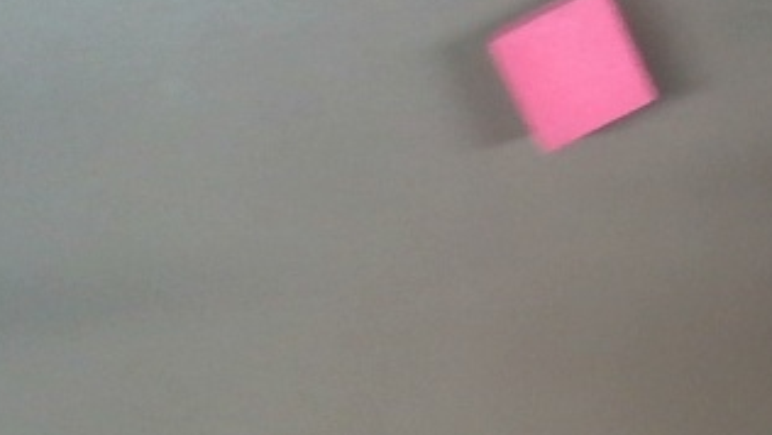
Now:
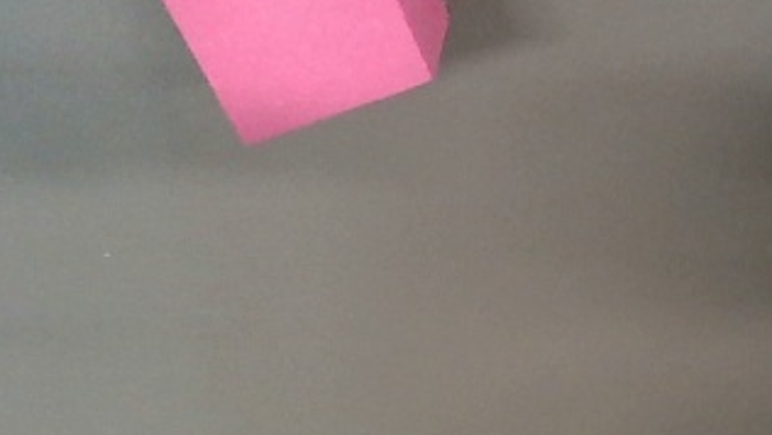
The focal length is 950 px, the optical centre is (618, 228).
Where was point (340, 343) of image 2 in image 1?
[580, 322]
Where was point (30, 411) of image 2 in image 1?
[366, 402]
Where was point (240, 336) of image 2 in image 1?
[512, 324]
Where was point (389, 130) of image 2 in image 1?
[610, 160]
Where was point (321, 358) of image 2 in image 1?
[567, 336]
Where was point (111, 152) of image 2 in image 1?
[433, 197]
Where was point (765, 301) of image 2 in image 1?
out of view
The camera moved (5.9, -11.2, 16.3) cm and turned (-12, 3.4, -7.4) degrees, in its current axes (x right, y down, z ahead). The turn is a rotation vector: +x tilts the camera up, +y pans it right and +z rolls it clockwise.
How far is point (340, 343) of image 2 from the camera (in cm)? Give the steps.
Same point in image 1: (580, 322)
Lens distortion: small
Without the rotation = (580, 322) rotated by (12, -3.4, 7.4) degrees = (524, 113)
Shift in y = 113 - 343 = -230 px
Pixels from centre = 113 - 228 = -115 px
Depth = (focal length · move down - pixels from centre · move ahead) / shift = (950 · (-11.2) - (-115) · 16.3) / (-230) = (-10640 - (-1874.5)) / (-230) = -8765.5 / (-230) = 38.1 cm
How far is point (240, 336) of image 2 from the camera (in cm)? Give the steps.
Same point in image 1: (512, 324)
Lens distortion: small
Without the rotation = (512, 324) rotated by (12, -3.4, 7.4) degrees = (455, 106)
Shift in y = 106 - 336 = -230 px
Pixels from centre = 106 - 228 = -122 px
Depth = (focal length · move down - pixels from centre · move ahead) / shift = (950 · (-11.2) - (-122) · 16.3) / (-230) = (-10640 - (-1988.6)) / (-230) = -8651.4 / (-230) = 37.6 cm
